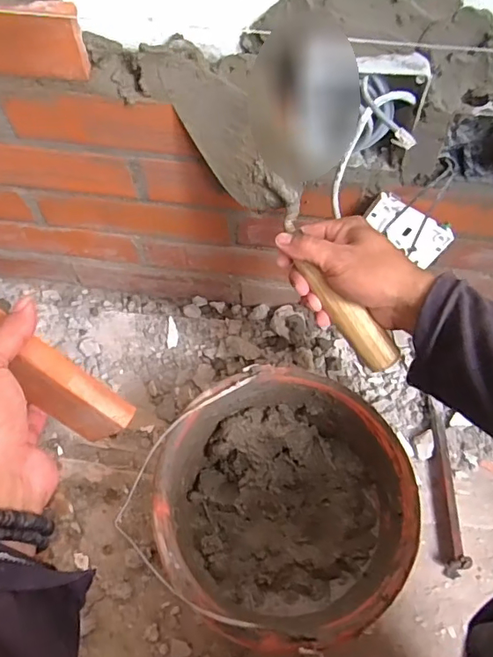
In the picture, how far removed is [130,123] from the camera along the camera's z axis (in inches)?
18.55

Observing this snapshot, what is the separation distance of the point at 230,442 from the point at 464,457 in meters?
0.313

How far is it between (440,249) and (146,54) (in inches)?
12.97

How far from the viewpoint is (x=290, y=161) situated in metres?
0.435

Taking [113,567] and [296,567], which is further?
[113,567]

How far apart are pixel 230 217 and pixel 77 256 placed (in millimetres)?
248

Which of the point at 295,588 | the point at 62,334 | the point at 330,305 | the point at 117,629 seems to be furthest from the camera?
the point at 62,334

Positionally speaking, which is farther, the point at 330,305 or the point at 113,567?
the point at 113,567

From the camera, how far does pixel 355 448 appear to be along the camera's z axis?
0.525m

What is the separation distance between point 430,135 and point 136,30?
26.9cm

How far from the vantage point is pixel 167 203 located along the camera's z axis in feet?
1.844

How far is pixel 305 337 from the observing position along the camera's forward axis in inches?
27.06

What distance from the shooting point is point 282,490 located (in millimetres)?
531

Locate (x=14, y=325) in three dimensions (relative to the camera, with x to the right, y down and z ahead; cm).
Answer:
(-13.6, -0.2, 29.4)

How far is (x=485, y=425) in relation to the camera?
383 millimetres

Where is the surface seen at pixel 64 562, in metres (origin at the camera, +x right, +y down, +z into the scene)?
(-0.211, 0.271, 0.584)

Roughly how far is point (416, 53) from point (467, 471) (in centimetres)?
47.8

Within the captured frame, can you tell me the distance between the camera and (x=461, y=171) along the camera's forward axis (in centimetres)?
47.5

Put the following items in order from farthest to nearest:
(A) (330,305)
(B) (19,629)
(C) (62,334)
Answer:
1. (C) (62,334)
2. (A) (330,305)
3. (B) (19,629)

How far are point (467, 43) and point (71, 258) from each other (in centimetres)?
54.2

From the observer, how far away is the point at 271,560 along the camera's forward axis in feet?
1.523

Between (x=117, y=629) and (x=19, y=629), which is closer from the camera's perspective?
(x=19, y=629)
